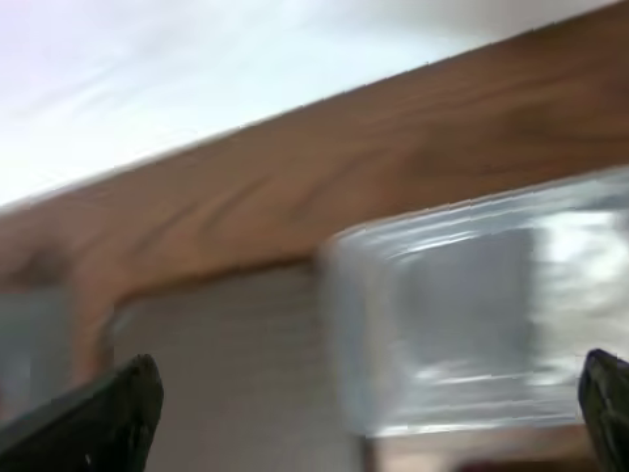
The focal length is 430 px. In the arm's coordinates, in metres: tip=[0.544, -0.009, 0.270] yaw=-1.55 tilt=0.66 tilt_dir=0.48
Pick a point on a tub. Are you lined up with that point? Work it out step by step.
Tub: pixel (472, 327)
Going straight down, the gripper lands at: (470, 326)
Gap right in the image ≈ 0.002 m
Gap up in the image ≈ 0.000 m
Image right, in the arm's axes = (cos(yaw), sin(yaw)) = (cos(-1.55), sin(-1.55)) = (0.021, -1.000)
Image up, in the arm's axes = (-sin(yaw), cos(yaw)) = (1.000, 0.021)
Move = gap right · image right + gap up · image up = 0.002 · (0.021, -1.000) + 0.000 · (1.000, 0.021) = (0.000, -0.002) m
Target = tip + move = (0.544, -0.009) + (0.000, -0.002) = (0.544, -0.011) m
Length of the move = √(0.000² + (-0.002)²) = 0.002 m
Lined up (within 0.02 m)? 0.002 < 0.02, so yes
